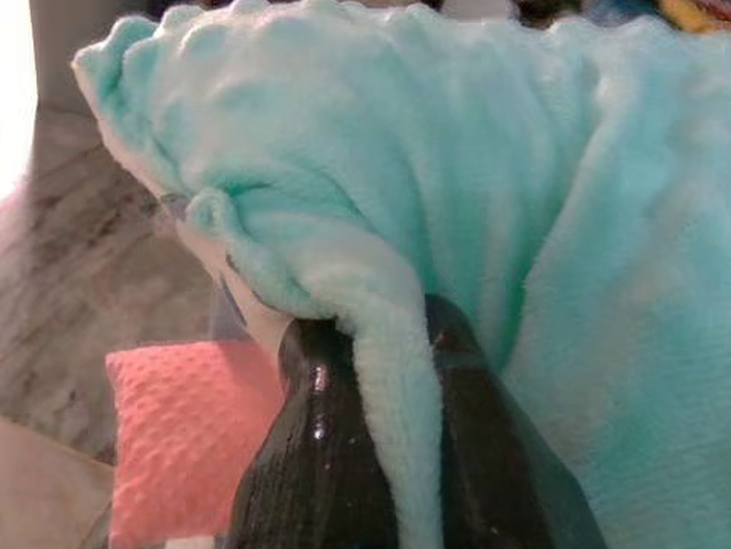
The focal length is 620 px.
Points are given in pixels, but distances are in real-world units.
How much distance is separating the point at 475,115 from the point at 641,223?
0.036m

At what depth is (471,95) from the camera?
12.4cm

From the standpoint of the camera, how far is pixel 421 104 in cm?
11.9

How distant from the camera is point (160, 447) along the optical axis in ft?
2.111

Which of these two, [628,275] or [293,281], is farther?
[628,275]

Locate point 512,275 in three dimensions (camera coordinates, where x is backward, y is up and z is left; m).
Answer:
(-0.109, 0.000, -0.025)

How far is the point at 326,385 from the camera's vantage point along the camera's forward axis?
0.066 metres

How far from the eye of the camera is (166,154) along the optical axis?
0.389 feet

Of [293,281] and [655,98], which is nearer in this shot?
[293,281]

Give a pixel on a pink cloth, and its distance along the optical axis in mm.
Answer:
[175, 436], 656 mm

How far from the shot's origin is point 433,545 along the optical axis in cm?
6.0

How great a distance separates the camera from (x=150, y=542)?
1.953 feet

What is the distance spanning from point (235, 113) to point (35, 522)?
97.5 centimetres

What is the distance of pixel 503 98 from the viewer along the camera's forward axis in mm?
126

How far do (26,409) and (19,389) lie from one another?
0.046 meters

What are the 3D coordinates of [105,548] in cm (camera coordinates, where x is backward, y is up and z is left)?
(-87.8, -39.9, 37.9)

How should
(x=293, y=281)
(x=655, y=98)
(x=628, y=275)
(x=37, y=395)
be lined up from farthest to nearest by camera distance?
(x=37, y=395), (x=655, y=98), (x=628, y=275), (x=293, y=281)
